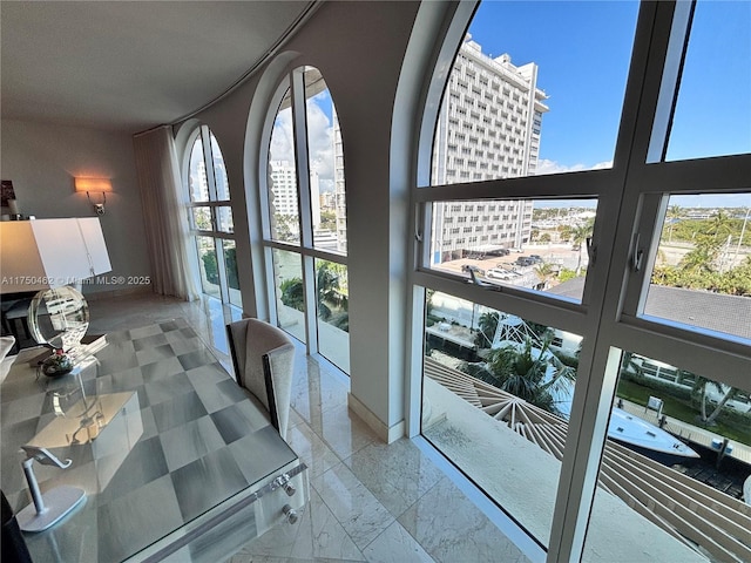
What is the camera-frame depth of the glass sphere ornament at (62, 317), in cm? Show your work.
Edge pixels: (58, 286), (58, 348)
Actual size across the line of sight ~ 29.1 cm
Size in the image = 348 - 286 = 62 px
Focal length ~ 300 px
Distance from the camera = focal length * actual size / size in the image = 300 * 29.1 / 62 = 140.8 cm
